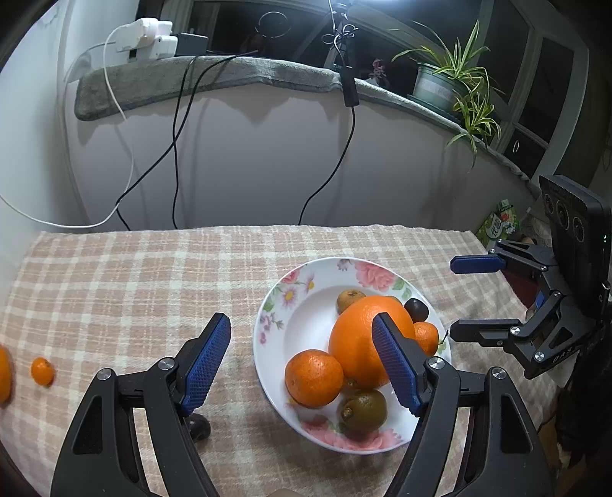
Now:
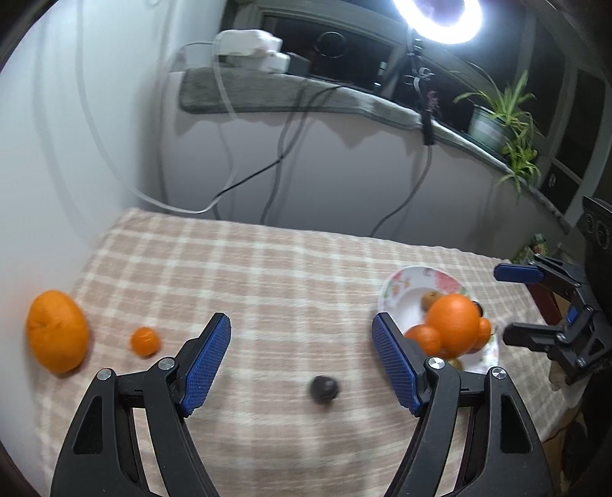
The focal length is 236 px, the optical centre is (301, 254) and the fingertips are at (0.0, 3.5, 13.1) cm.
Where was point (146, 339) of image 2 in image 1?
[40, 369]
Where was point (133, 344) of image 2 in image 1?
[33, 374]
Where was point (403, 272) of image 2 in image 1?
[303, 268]
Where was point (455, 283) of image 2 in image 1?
[388, 275]
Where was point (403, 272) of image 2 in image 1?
[304, 268]
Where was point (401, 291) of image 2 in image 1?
[302, 294]
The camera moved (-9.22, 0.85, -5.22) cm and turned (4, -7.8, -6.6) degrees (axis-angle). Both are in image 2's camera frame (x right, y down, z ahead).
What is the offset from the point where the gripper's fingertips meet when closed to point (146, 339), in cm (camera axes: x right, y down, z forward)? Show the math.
Same point in image 1: (40, 369)
Lens distortion: too large to triangulate
Estimated depth ≈ 15.4 cm
Right of the camera ≈ -12.8 cm
Down from the camera ≈ 7.0 cm
Offset = (right, down, depth) − fingertips = (-12.8, 7.0, 15.4) − (0.0, 3.5, 13.1) = (-12.8, 3.5, 2.3) cm
Between the fingers? no
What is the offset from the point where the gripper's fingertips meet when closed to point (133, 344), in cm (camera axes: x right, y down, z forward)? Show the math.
Same point in image 1: (33, 374)
Lens distortion: too large to triangulate
Estimated depth ≈ 14.8 cm
Right of the camera ≈ -13.9 cm
Down from the camera ≈ 7.5 cm
Offset = (right, down, depth) − fingertips = (-13.9, 7.5, 14.8) − (0.0, 3.5, 13.1) = (-13.9, 4.0, 1.7) cm
Between the fingers? no
